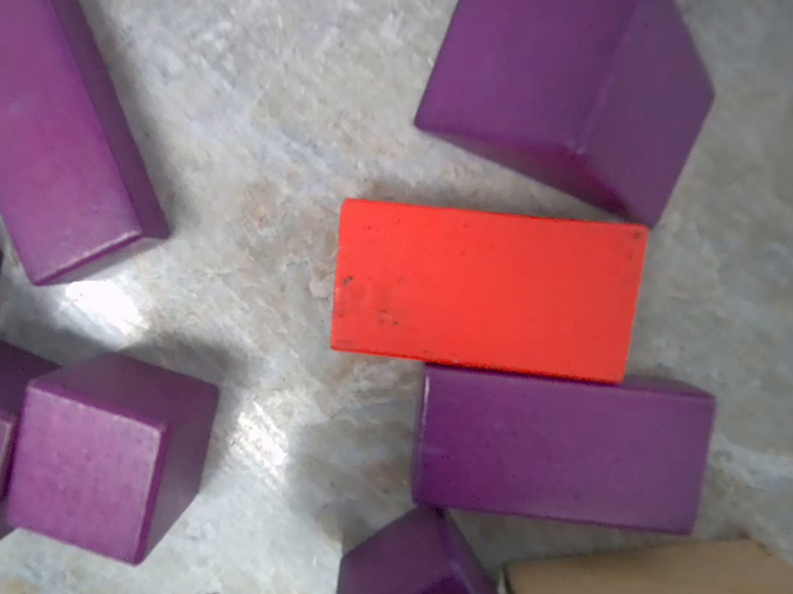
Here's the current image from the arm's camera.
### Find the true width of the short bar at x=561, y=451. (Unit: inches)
1.1 inches wide.

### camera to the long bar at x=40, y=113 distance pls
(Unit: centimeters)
10.3 centimeters or so.

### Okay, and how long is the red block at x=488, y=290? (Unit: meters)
I'd guess 0.060 meters.

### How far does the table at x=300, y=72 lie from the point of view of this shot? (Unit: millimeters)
113 millimeters from the camera.

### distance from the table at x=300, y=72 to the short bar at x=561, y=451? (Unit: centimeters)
About 9.4 centimeters, straight-line.

